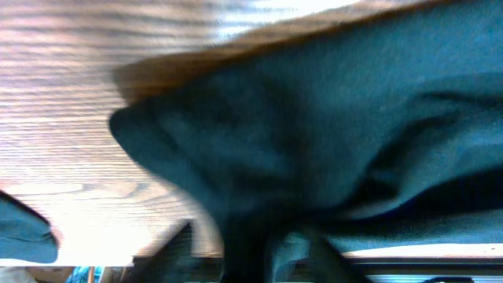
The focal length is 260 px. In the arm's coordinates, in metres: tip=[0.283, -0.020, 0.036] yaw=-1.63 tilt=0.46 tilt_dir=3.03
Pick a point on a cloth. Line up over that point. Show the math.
Cloth: pixel (332, 138)
Where the gripper would land: (253, 144)
Gap right in the image ≈ 0.037 m
Gap up in the image ≈ 0.003 m
Image right, in the arm's axes = (cos(yaw), sin(yaw)) = (cos(-1.63), sin(-1.63)) = (-0.059, -0.998)
Image up, in the arm's axes = (-sin(yaw), cos(yaw)) = (0.998, -0.059)
Move = gap right * image right + gap up * image up = 0.037 * (-0.059, -0.998) + 0.003 * (0.998, -0.059) = (0.001, -0.037) m
New position = tip + move = (0.283, -0.020) + (0.001, -0.037) = (0.284, -0.057) m
Distance to move = sqrt(0.001^2 + (-0.037)^2) = 0.037 m
Lined up before the move (within 0.02 m)? 0.037 >= 0.02, so no
